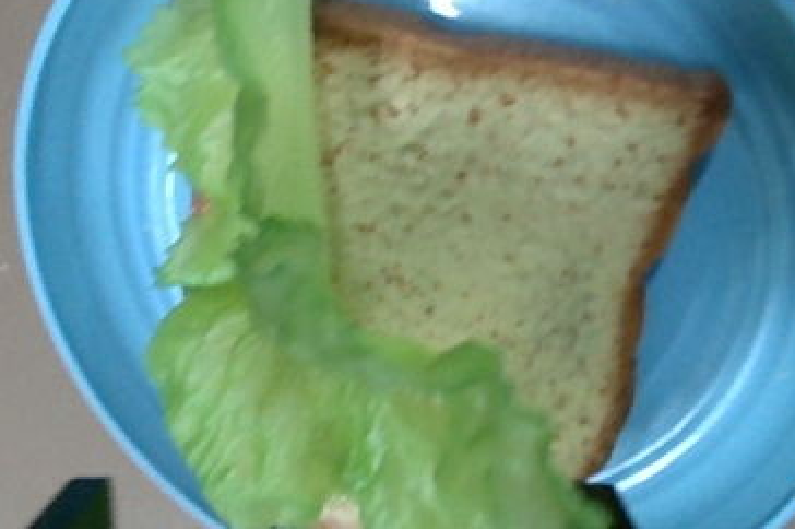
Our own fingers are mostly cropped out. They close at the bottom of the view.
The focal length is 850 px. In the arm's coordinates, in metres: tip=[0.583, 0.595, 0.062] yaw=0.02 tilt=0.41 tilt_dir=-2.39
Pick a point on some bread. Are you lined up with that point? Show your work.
Bread: at (512, 175)
Going straight down, the gripper lands at: (351, 508)
Offset right in the picture: about 0.021 m
Offset up in the picture: about 0.055 m
Picture right, in the arm's axes = (cos(yaw), sin(yaw)) = (cos(0.02), sin(0.02)) = (1.000, 0.020)
Picture up, in the arm's axes = (-sin(yaw), cos(yaw)) = (-0.020, 1.000)
Move = offset right * picture right + offset up * picture up = 0.021 * (1.000, 0.020) + 0.055 * (-0.020, 1.000) = (0.020, 0.055) m
Target = tip + move = (0.583, 0.595) + (0.020, 0.055) = (0.603, 0.650) m
Length of the move = sqrt(0.020^2 + 0.055^2) = 0.059 m
Lined up (within 0.02 m)? 0.059 >= 0.02, so no
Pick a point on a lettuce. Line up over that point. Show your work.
Lettuce: at (298, 409)
Going straight down, the gripper lands at: (351, 508)
Offset right in the picture: about -0.013 m
Offset up in the picture: about 0.016 m
Picture right, in the arm's axes = (cos(yaw), sin(yaw)) = (cos(0.02), sin(0.02)) = (1.000, 0.020)
Picture up, in the arm's axes = (-sin(yaw), cos(yaw)) = (-0.020, 1.000)
Move = offset right * picture right + offset up * picture up = -0.013 * (1.000, 0.020) + 0.016 * (-0.020, 1.000) = (-0.013, 0.016) m
Target = tip + move = (0.583, 0.595) + (-0.013, 0.016) = (0.570, 0.611) m
Length of the move = sqrt((-0.013)^2 + 0.016^2) = 0.021 m
Lined up to begin with (within 0.02 m)? 0.021 >= 0.02, so no
